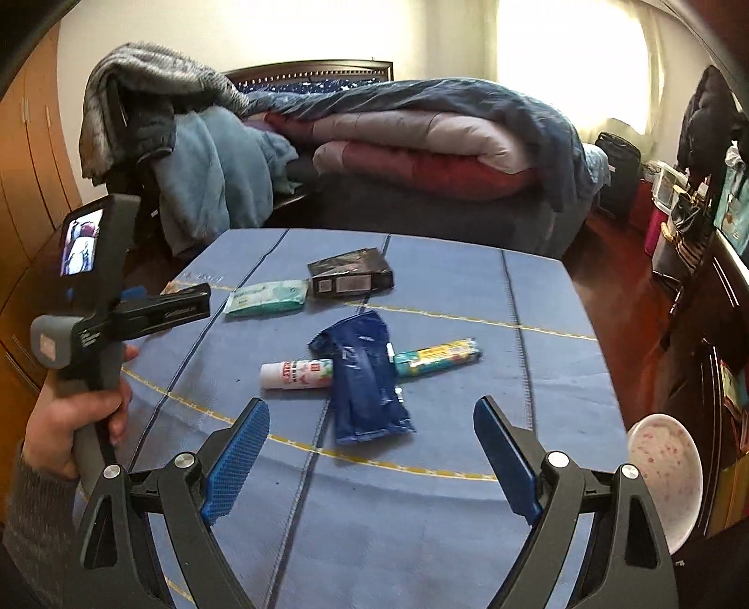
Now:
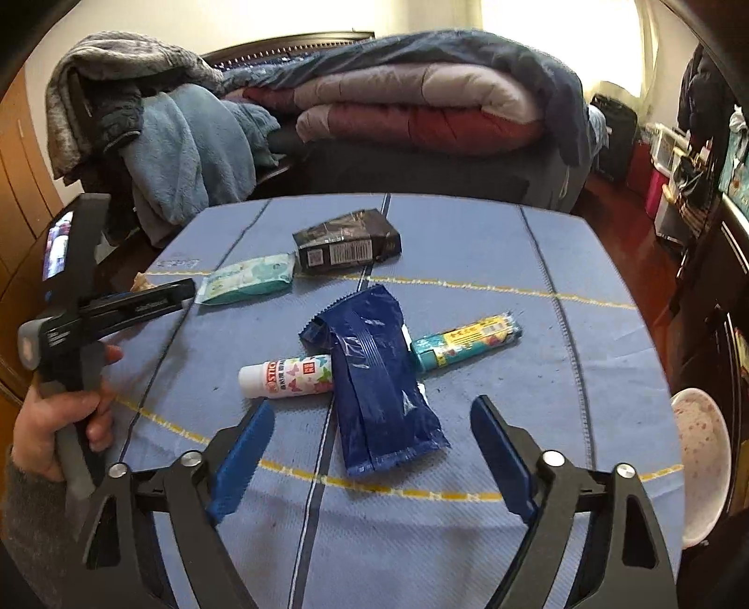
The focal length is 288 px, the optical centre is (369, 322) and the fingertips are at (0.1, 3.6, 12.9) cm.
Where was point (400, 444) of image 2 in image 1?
[378, 426]
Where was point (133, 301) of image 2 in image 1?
[165, 306]
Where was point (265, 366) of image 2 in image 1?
[282, 364]
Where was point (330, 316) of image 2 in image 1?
[333, 332]
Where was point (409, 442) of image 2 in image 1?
[384, 426]
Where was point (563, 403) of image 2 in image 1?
[512, 410]
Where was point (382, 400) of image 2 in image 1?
[367, 394]
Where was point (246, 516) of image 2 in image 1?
[256, 474]
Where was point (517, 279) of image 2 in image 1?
[486, 312]
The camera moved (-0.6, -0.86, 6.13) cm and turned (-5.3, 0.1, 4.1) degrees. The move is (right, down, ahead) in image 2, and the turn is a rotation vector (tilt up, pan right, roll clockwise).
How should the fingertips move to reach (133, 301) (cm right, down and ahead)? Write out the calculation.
Same point in image 1: (165, 306)
Lens distortion: too large to triangulate
Depth: about 14.7 cm
Right of the camera: about -16.2 cm
Down from the camera: about -1.4 cm
Offset = (right, down, depth) - fingertips = (-16.2, -1.4, 14.7) - (0.1, 3.6, 12.9) = (-16.3, -5.0, 1.8) cm
Would closing now pinch that exact spot? no
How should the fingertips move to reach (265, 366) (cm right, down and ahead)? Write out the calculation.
Same point in image 1: (282, 364)
Lens distortion: small
Without the rotation = (282, 364) rotated by (5.3, -0.1, -4.1) degrees = (285, 343)
Shift in y = 343 - 366 = -23 px
Pixels from centre = 343 - 322 = 21 px
Depth = (focal length * move down - pixels from centre * move ahead) / shift = (288 * (-0.86) - 21 * 6.13) / (-23) = (-247.68 - 128.73) / (-23) = -376.41 / (-23) = 16.4 cm
Right of the camera: about -6.3 cm
Down from the camera: about 2.7 cm
Offset = (right, down, depth) - fingertips = (-6.3, 2.7, 16.4) - (0.1, 3.6, 12.9) = (-6.4, -0.9, 3.5) cm
Would closing now pinch that exact spot? no
